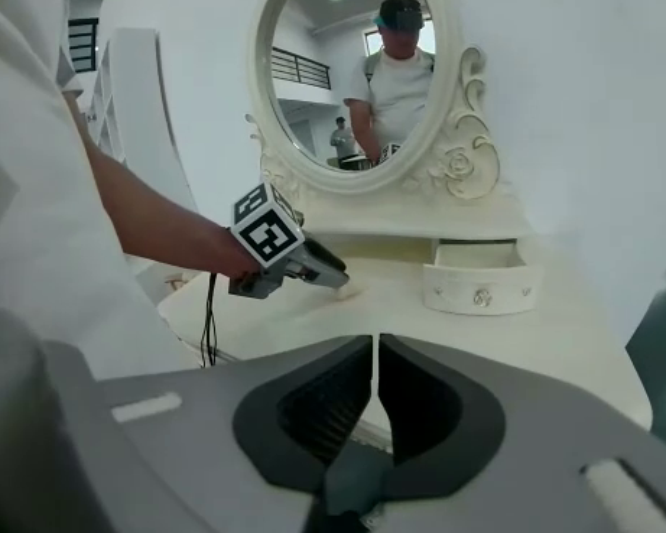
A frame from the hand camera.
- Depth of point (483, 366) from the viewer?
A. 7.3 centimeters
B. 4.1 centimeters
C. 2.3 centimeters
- A.
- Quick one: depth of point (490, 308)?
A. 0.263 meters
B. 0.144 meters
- A.
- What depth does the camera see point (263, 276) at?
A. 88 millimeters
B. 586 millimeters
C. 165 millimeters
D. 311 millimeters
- D.
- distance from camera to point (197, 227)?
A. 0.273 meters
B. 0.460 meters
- A.
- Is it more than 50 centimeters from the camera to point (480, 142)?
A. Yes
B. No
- B.
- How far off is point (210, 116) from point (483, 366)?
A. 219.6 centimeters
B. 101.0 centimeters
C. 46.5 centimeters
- B.
